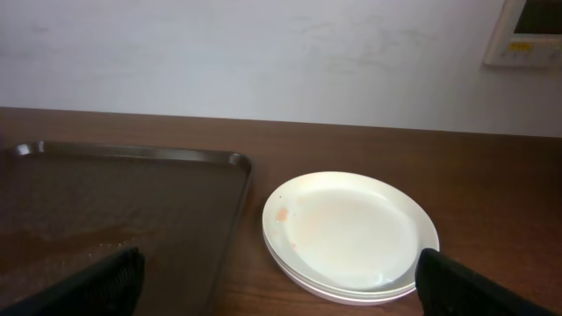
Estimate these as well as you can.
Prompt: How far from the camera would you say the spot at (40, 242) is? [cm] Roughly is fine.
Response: 31 cm.

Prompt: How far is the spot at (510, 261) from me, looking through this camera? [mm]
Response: 306 mm.

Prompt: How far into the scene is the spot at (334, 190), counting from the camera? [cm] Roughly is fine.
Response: 39 cm.

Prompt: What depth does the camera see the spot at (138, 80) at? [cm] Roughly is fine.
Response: 61 cm.

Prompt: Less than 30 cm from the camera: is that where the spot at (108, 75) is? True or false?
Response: False.

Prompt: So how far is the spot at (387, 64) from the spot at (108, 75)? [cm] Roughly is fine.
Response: 58 cm.

